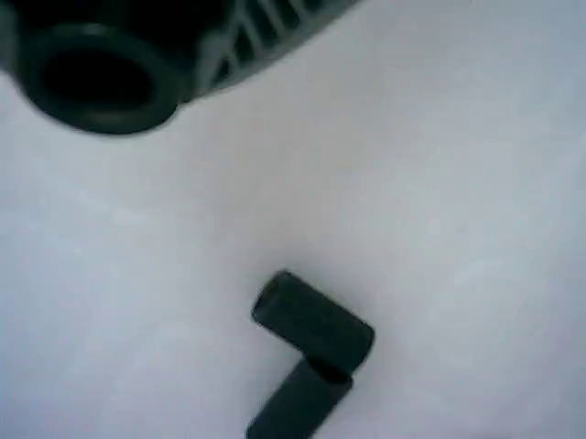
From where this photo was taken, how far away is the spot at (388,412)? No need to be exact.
9 in from the camera.
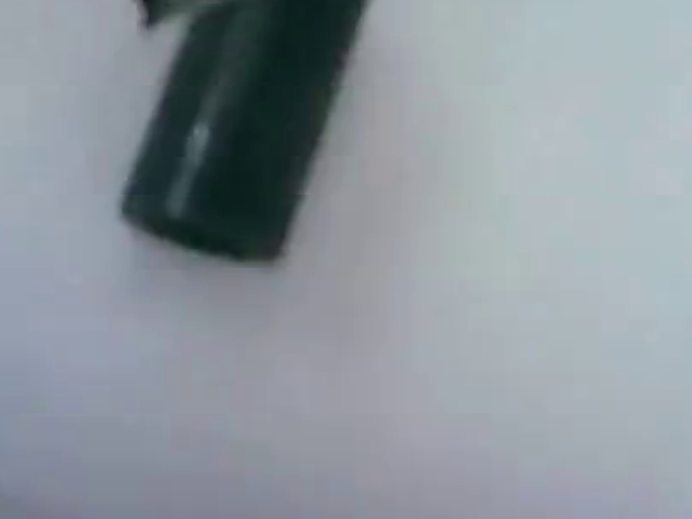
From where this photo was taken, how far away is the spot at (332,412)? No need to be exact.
9 in from the camera.
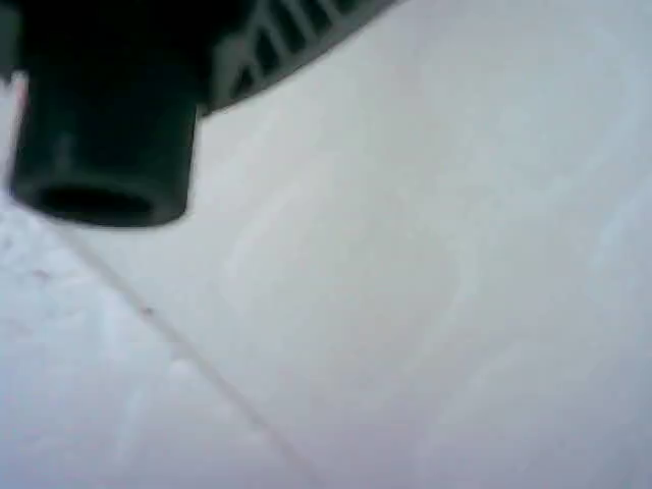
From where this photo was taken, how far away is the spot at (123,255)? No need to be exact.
11 in from the camera.
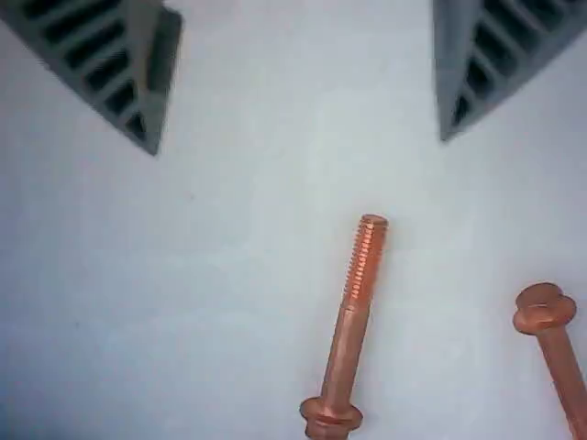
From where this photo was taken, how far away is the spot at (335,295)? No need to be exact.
10 in from the camera.
